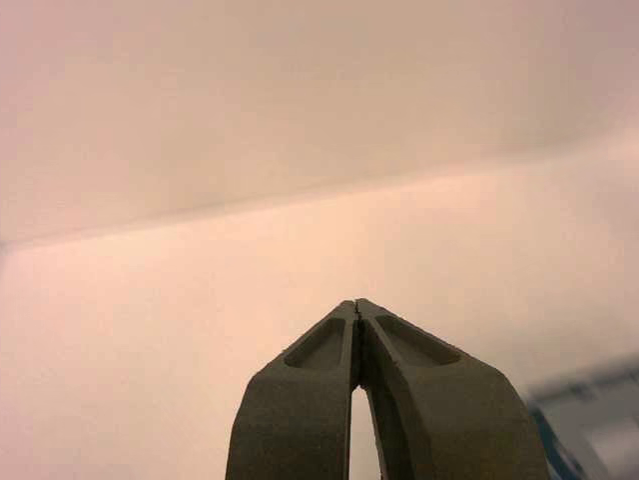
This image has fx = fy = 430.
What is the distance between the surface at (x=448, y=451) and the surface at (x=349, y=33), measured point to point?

Roughly 53.7 centimetres.

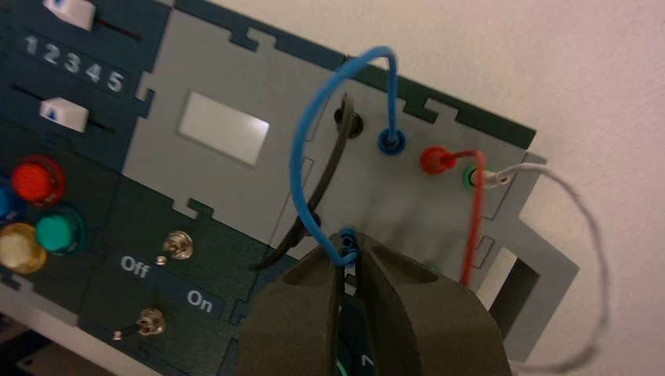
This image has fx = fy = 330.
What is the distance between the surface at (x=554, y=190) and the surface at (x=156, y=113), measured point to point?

Roughly 27.1 centimetres.

